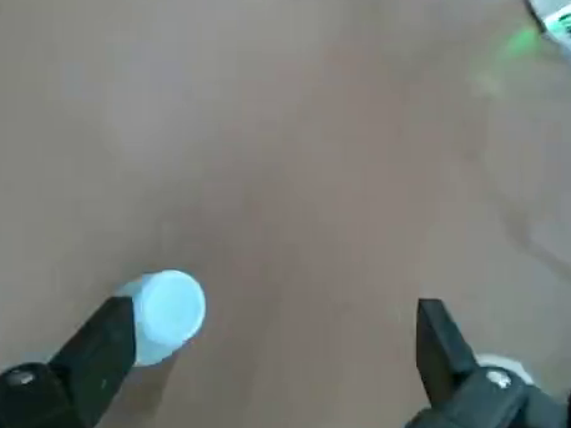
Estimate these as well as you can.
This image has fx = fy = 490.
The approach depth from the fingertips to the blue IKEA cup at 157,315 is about 203 mm.
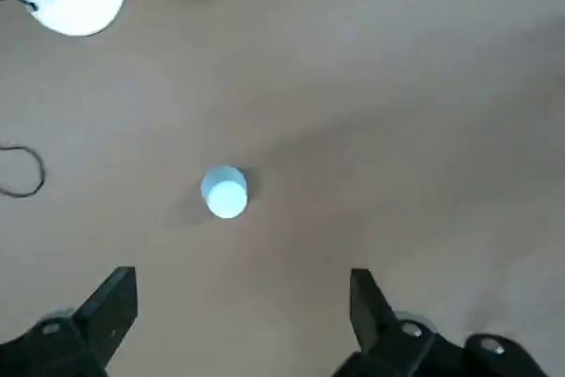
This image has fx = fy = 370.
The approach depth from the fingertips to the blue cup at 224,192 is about 375 mm.
